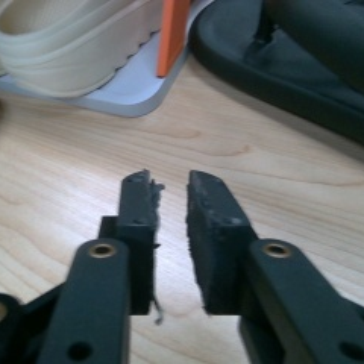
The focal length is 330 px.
> So how far away from us is pixel [10, 187] in this picture? Roughly is fine.
215 mm.
> So how far away from us is pixel [17, 287] in this picture? Roughly is fine.
176 mm.
> So how far away from us is the cream sandals at [43, 35] in this picture? Roughly is fine.
197 mm.
> So how far away from us is pixel [31, 25] in this picture? Roughly is fine.
237 mm.
> So how far away from us is pixel [97, 202] in this picture? Roughly is fine.
201 mm.
